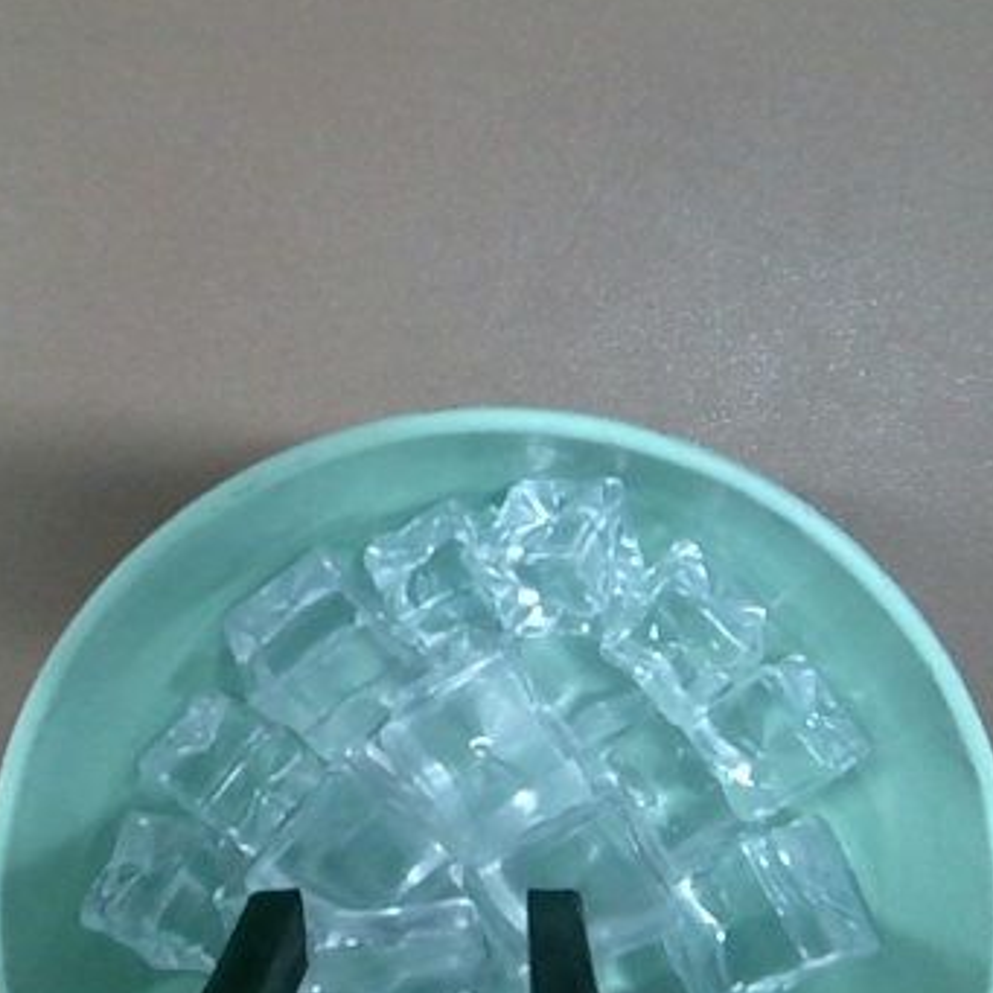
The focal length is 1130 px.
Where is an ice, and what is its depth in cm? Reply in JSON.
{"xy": [776, 735], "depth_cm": 16.4}
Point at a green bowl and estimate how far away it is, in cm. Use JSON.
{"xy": [924, 822], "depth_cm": 15.5}
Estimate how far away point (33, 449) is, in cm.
19.5
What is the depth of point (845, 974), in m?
0.162
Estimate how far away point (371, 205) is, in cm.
19.0
